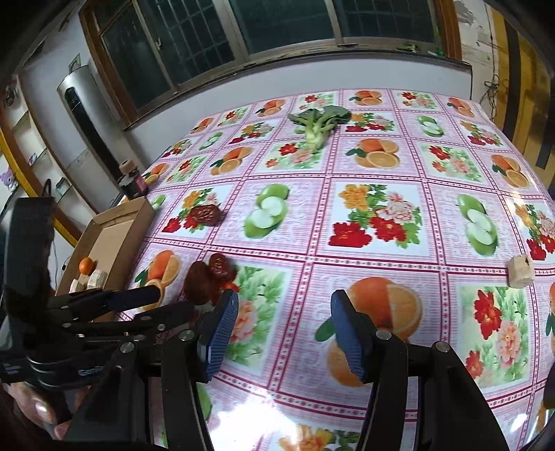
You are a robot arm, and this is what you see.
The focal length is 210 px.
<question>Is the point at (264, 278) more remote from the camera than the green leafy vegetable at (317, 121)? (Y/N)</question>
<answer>N.</answer>
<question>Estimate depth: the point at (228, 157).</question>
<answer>0.375 m, roughly.</answer>
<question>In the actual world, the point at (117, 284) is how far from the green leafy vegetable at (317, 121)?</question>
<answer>Estimated: 0.406 m.</answer>
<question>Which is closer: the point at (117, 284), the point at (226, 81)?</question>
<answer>The point at (117, 284), I think.</answer>
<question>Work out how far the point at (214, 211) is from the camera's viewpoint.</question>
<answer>Estimated at 0.247 m.</answer>
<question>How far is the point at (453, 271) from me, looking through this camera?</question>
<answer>Roughly 0.143 m from the viewpoint.</answer>
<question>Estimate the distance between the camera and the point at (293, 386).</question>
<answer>0.129 m from the camera.</answer>
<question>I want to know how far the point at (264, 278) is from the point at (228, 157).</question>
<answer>0.277 m or so.</answer>
